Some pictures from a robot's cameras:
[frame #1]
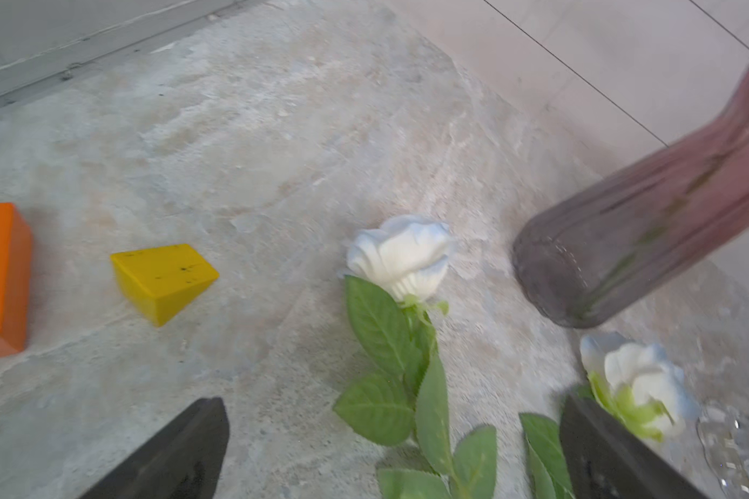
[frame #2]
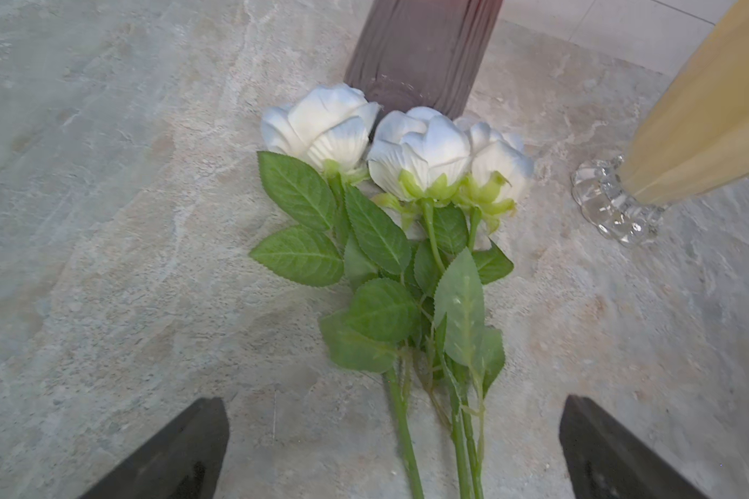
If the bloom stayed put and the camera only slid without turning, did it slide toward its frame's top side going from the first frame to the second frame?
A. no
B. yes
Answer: A
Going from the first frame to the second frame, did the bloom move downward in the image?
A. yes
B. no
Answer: B
